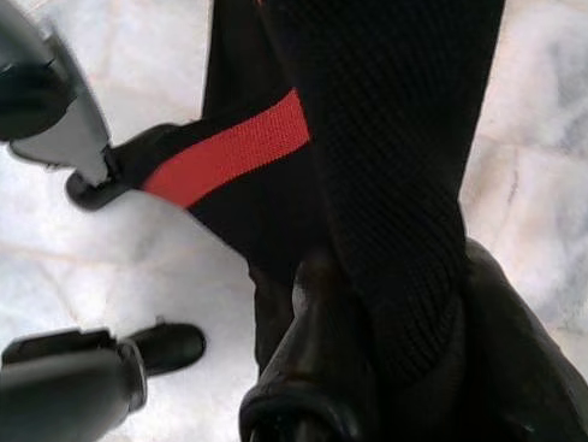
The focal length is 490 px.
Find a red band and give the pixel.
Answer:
(231, 152)

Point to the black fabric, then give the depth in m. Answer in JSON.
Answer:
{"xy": [387, 96], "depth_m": 0.057}

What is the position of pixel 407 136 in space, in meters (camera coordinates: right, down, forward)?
(0.014, -0.010, 0.058)

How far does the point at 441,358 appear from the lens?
6.0 centimetres

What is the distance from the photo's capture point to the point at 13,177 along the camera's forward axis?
2.513 ft

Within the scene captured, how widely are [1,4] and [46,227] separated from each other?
485 millimetres

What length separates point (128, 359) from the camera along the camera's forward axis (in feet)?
1.34

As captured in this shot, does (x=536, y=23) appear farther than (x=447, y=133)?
Yes

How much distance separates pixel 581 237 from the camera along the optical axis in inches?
30.16

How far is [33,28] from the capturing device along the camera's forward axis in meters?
0.37

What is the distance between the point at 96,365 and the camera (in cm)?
36.9

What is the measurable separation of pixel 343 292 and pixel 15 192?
818 millimetres

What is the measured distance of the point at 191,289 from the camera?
0.74 m

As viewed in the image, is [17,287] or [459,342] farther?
[17,287]

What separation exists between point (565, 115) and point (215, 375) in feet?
2.33

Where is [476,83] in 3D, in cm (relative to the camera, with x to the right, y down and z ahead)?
(2.3, -1.7, 6.0)

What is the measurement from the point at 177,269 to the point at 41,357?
0.42m

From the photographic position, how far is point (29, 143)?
0.42 metres

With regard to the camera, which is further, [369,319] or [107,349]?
[107,349]
